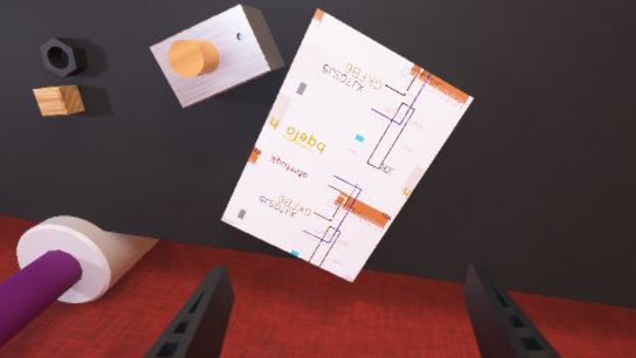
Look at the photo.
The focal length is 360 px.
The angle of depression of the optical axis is 67 degrees.
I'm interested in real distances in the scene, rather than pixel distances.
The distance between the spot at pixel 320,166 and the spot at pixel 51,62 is 9 in.
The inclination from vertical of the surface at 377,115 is 90 degrees.
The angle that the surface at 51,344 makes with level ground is 90 degrees.
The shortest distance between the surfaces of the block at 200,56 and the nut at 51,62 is 3 in.
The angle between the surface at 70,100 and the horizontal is 89 degrees.
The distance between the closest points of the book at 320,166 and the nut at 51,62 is 6 in.
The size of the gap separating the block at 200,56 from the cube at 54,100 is 4 in.
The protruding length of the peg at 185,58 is 1 in.
